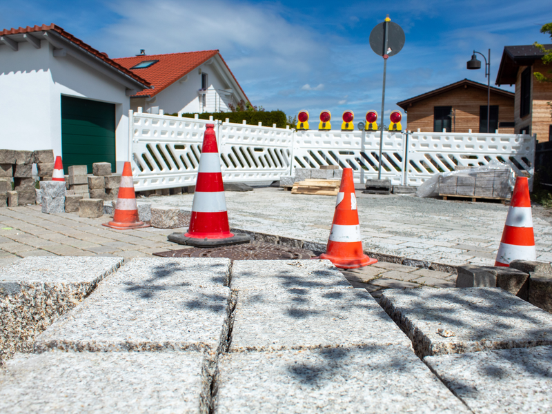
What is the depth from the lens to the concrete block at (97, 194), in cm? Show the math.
Edges: (89, 194), (105, 194)
True size parallel to the image plane ≈ 32.9 cm
Size in pixels = 105 - 89 = 16 px
Focal length ≈ 410 px
Depth = focal length * true size / size in pixels = 410 * 32.9 / 16 = 843.1 cm
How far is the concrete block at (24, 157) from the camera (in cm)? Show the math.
Edges: (15, 157), (34, 157)
True size parallel to the image plane ≈ 35.9 cm
Size in pixels = 34 - 15 = 19 px
Depth = focal length * true size / size in pixels = 410 * 35.9 / 19 = 774.7 cm
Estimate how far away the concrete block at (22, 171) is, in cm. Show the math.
Edges: (13, 170), (31, 170)
True size parallel to the image plane ≈ 35.5 cm
Size in pixels = 31 - 13 = 18 px
Depth = focal length * true size / size in pixels = 410 * 35.5 / 18 = 808.6 cm
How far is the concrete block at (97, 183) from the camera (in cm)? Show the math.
Edges: (88, 182), (104, 182)
True size parallel to the image plane ≈ 33.7 cm
Size in pixels = 104 - 88 = 16 px
Depth = focal length * true size / size in pixels = 410 * 33.7 / 16 = 863.6 cm
